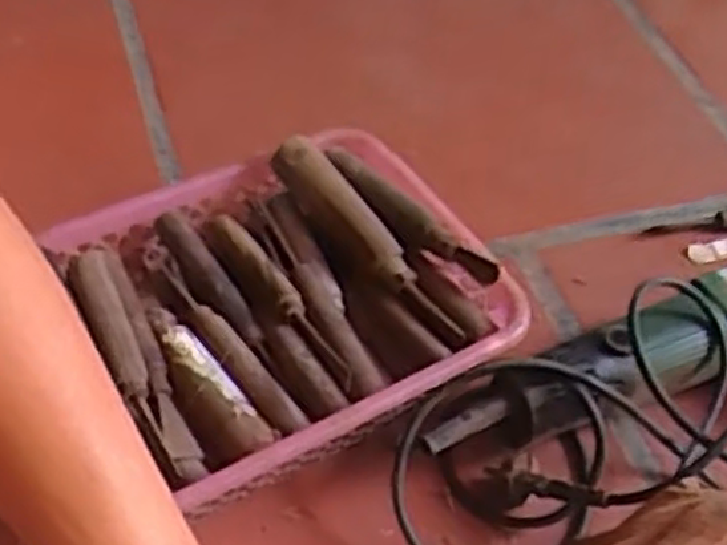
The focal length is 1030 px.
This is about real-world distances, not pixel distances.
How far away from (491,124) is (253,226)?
0.310 meters

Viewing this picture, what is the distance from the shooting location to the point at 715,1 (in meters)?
1.111

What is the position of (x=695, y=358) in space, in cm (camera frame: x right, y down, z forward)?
(22.8, 5.9, 69.7)

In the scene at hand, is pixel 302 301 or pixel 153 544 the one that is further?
pixel 302 301

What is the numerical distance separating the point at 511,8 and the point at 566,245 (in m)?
0.301

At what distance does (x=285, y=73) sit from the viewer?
3.319 feet

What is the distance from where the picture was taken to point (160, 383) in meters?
0.657

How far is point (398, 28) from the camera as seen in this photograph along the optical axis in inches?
39.29

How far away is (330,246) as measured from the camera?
0.734m

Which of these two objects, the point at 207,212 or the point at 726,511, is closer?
the point at 726,511

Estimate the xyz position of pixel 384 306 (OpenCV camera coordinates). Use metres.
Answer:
(0.015, 0.023, 0.711)

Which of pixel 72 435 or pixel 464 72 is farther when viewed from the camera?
pixel 464 72

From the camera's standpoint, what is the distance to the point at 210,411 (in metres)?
0.650

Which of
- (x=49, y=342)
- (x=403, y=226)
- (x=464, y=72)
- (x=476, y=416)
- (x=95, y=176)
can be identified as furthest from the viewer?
(x=95, y=176)

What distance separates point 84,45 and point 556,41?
47.3cm

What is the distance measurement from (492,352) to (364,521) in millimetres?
135

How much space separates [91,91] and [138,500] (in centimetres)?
79.7

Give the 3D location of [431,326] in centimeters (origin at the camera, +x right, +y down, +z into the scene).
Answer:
(4.7, 3.7, 70.9)

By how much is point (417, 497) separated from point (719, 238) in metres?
0.370

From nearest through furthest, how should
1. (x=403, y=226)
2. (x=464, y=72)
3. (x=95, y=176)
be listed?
(x=403, y=226) < (x=464, y=72) < (x=95, y=176)

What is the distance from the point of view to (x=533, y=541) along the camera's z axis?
657mm

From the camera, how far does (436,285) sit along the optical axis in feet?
2.387

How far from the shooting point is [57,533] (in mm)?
329
